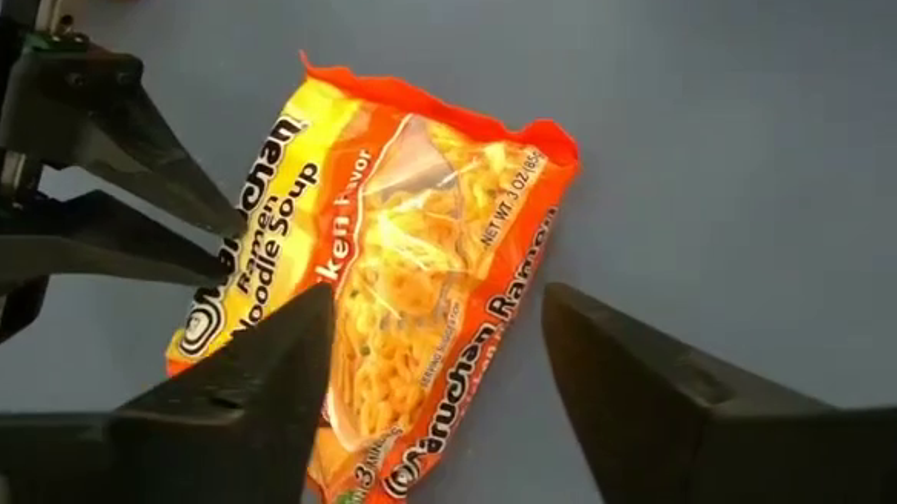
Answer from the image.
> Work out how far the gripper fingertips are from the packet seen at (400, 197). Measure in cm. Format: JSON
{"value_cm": 6.1}
